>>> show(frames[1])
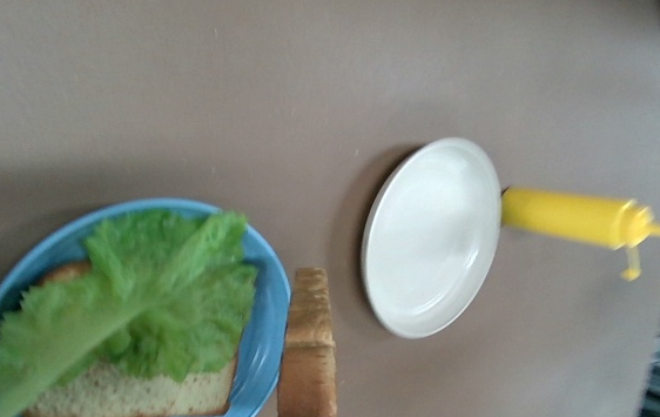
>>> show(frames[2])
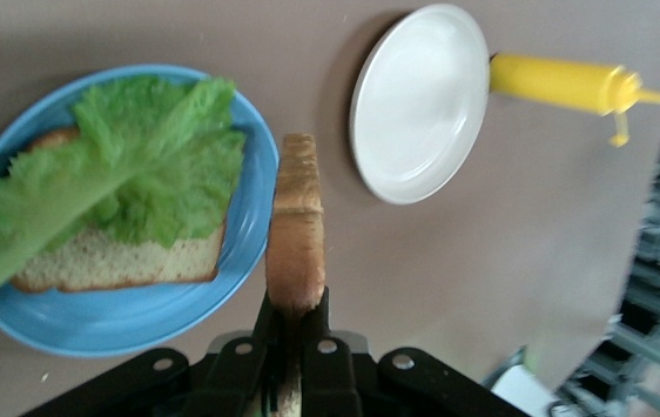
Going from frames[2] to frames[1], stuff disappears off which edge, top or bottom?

Bottom.

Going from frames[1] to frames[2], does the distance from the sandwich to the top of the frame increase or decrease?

Decrease.

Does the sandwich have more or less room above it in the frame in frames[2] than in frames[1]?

Less.

